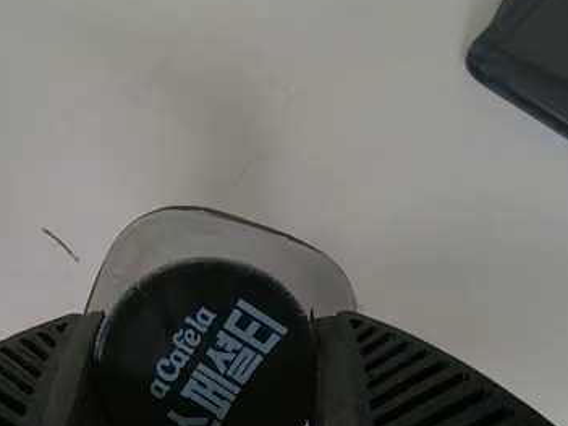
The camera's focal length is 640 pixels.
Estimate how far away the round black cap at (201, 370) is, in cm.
10.6
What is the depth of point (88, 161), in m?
0.305
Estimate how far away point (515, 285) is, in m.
0.313
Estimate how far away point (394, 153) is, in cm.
31.5
